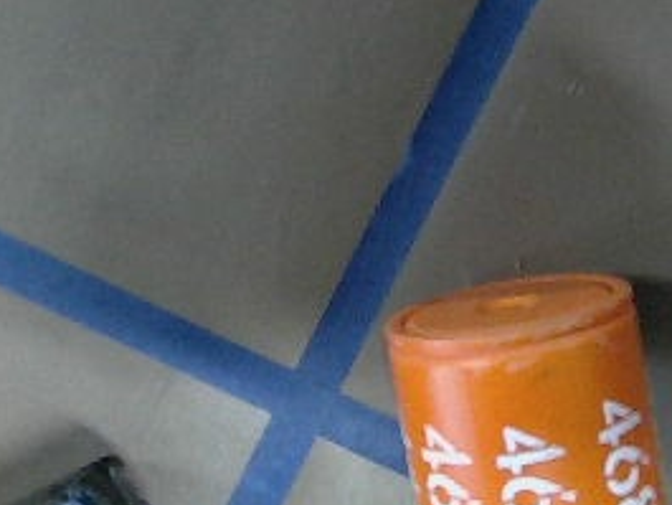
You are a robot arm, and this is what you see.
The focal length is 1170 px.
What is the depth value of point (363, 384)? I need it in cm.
24.1 centimeters
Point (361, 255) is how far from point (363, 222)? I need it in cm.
0.7 centimeters
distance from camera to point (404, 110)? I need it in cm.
23.1 centimeters
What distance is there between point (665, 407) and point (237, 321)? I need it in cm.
8.9 centimeters
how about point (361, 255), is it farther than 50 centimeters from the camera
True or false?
False
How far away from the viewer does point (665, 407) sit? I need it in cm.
23.7 centimeters
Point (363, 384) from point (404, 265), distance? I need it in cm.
2.6 centimeters
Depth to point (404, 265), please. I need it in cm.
23.6 centimeters
